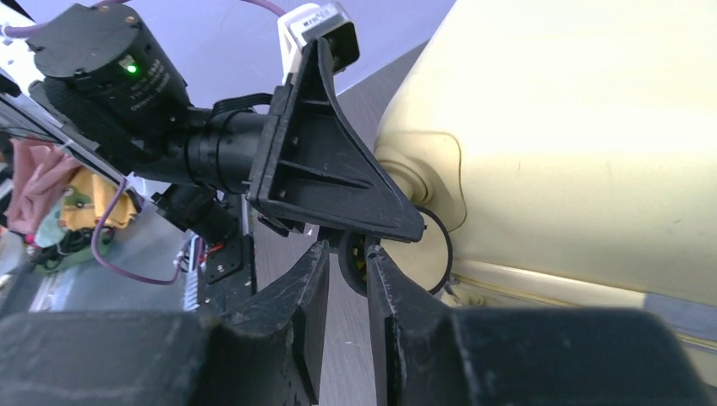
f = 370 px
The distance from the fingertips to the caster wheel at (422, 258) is 0.073 meters.
